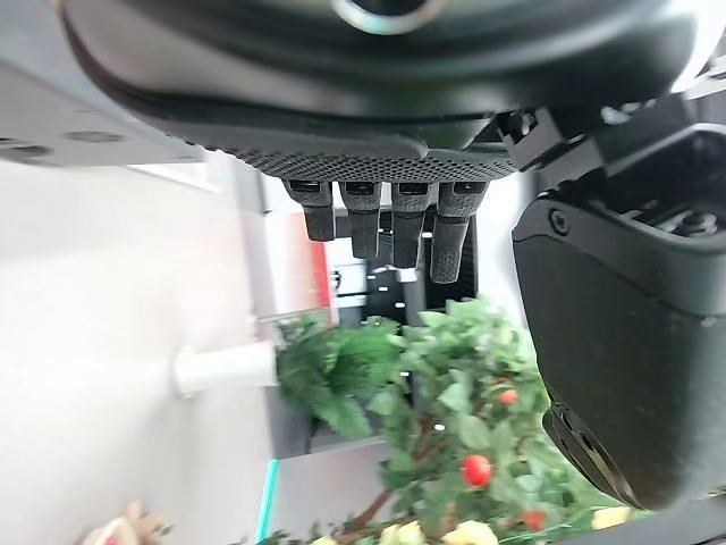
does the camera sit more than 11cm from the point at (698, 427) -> No
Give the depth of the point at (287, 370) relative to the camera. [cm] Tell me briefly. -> Measured from the camera, the point at (287, 370) is 146.6cm away.
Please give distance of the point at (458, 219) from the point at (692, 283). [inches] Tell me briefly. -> The actual distance between the point at (458, 219) and the point at (692, 283) is close to 4.0in.
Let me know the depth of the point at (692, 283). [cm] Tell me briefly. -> Measured from the camera, the point at (692, 283) is 5.2cm away.
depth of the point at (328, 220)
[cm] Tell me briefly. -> The point at (328, 220) has a depth from the camera of 15.7cm.
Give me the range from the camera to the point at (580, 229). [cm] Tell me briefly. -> Along the camera's viewing axis, the point at (580, 229) is 6.1cm out.
